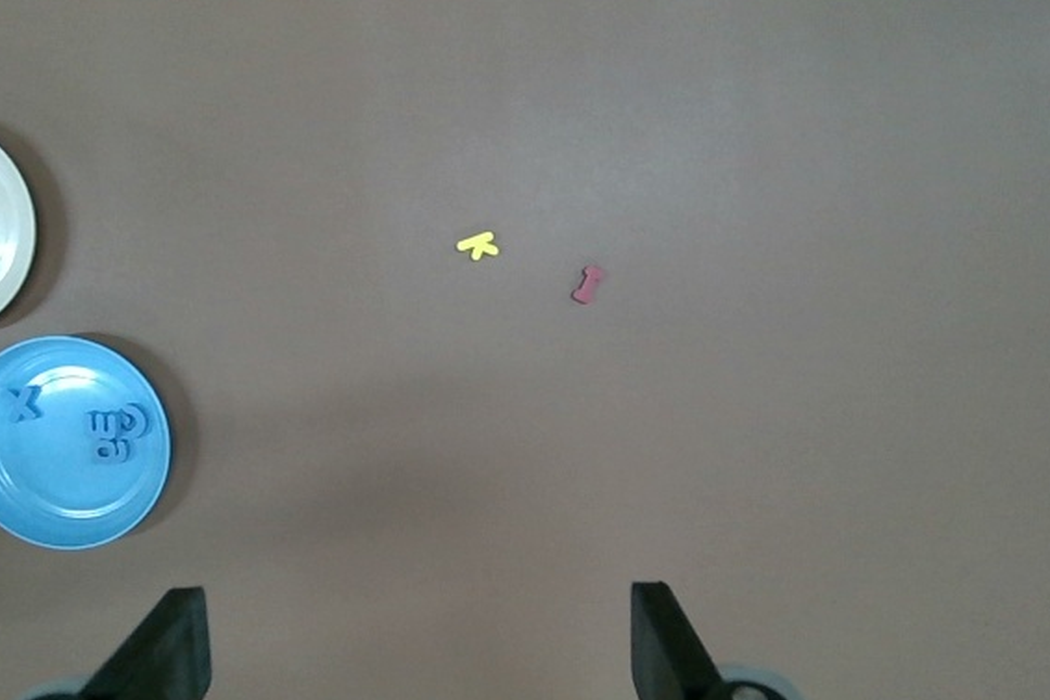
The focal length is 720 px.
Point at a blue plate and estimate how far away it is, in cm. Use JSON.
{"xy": [64, 444], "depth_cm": 67.0}
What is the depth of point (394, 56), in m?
0.639
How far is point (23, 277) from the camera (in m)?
0.645
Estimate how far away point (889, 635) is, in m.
0.678
